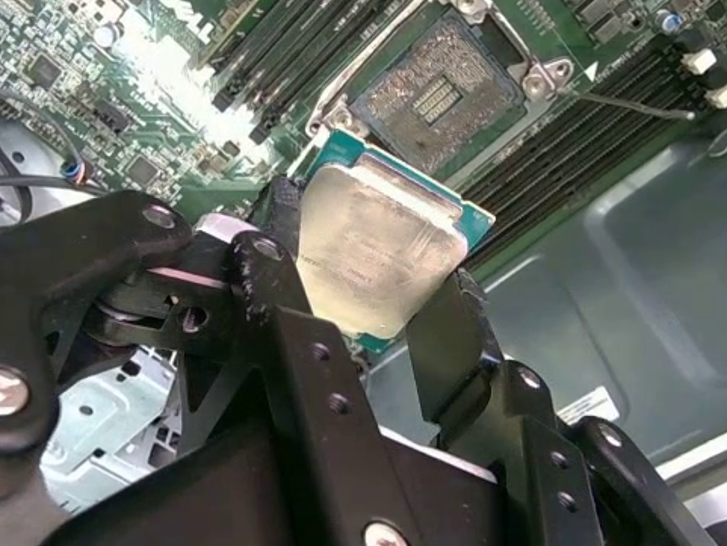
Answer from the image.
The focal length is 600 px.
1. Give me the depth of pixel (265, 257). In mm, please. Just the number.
110
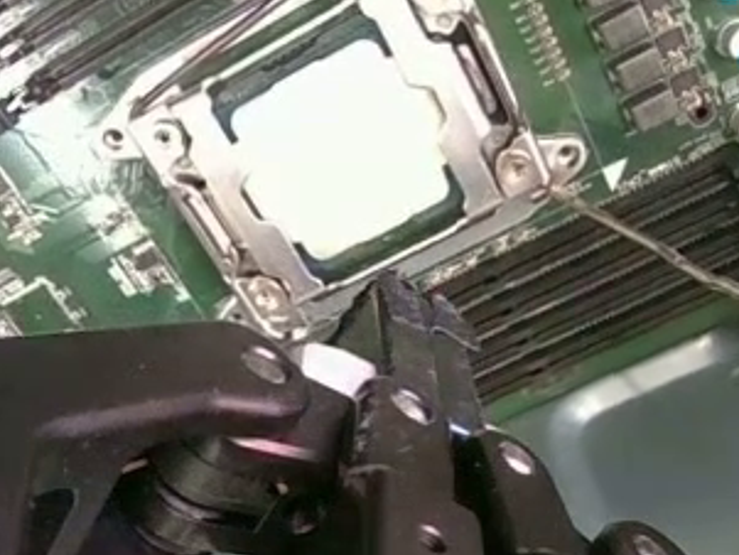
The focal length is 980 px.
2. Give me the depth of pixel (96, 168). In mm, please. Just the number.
239
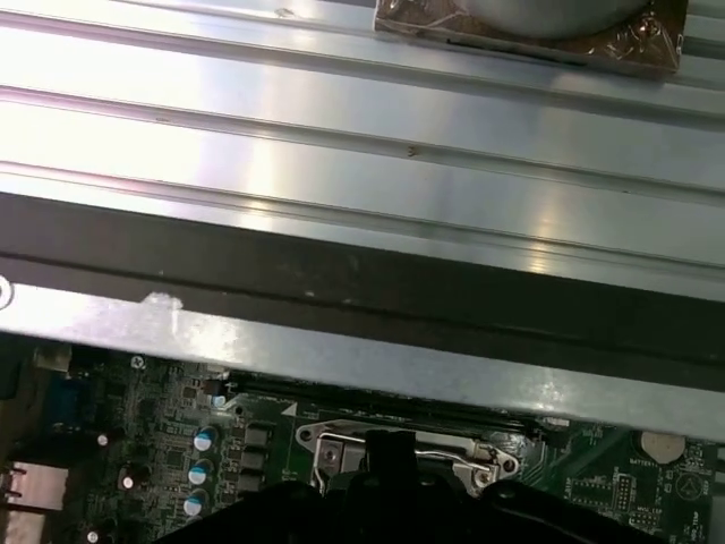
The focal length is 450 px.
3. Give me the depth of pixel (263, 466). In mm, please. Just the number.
203
